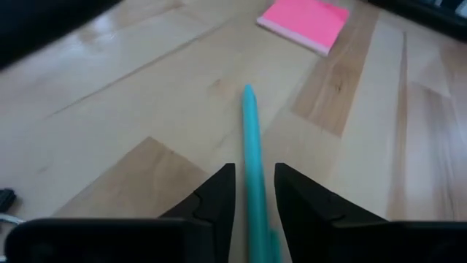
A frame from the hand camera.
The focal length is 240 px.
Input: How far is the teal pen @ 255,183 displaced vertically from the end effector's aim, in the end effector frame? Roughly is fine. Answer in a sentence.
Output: Relative to where the jaws point in the wrist view, the teal pen @ 255,183 is 6 mm down.
